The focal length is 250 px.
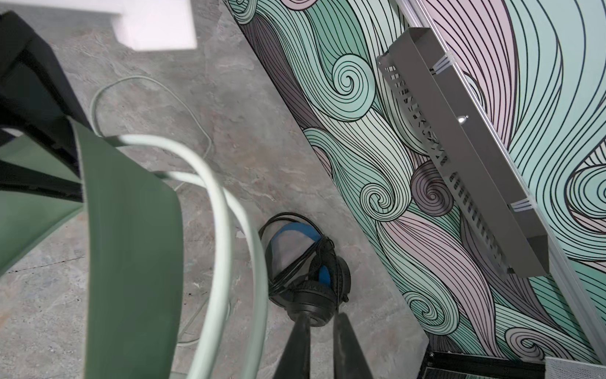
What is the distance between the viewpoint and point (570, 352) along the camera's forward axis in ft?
1.597

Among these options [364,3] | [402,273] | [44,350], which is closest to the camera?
[44,350]

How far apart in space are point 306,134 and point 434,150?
0.426 metres

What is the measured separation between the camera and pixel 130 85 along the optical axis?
1.636 ft

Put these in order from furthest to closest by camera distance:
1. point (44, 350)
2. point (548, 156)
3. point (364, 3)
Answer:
point (364, 3) → point (548, 156) → point (44, 350)

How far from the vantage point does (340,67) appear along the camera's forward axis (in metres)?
0.594

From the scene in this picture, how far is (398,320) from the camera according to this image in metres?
0.678

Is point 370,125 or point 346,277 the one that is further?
point 370,125

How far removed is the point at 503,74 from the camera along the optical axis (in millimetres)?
396

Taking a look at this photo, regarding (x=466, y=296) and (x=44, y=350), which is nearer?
(x=44, y=350)

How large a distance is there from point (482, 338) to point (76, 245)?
87.7 cm

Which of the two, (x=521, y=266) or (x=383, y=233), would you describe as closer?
(x=521, y=266)

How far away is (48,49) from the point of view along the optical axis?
13.3cm

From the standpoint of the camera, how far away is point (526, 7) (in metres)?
0.348

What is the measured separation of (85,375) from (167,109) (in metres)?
0.535

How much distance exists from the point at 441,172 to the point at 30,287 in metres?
0.585

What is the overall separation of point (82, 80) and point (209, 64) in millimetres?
246

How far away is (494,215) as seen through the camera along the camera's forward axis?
1.154 ft

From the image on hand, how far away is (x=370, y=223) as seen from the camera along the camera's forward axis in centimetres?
72.0

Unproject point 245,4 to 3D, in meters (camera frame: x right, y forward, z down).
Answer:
(-0.160, 0.705, -0.491)

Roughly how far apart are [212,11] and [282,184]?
1.581 feet

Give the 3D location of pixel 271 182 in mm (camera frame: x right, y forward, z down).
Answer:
(-72, 600, -16)

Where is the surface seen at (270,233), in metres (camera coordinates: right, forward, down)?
(-0.068, 0.555, 0.091)
